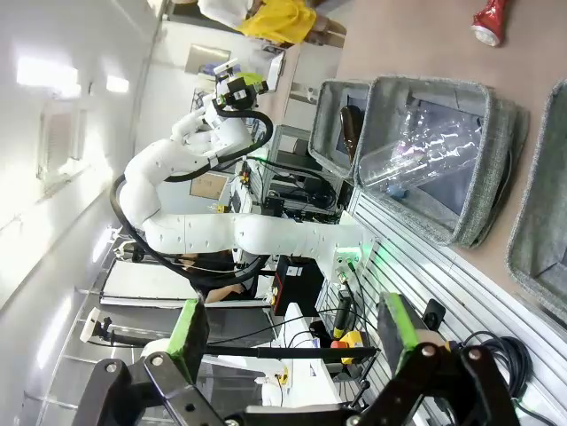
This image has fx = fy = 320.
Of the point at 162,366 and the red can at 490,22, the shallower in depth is the point at 162,366.
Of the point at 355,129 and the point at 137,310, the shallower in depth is the point at 355,129.
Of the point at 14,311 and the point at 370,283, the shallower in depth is the point at 370,283.
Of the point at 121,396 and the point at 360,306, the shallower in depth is the point at 121,396.
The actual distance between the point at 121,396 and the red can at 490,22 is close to 572 mm.
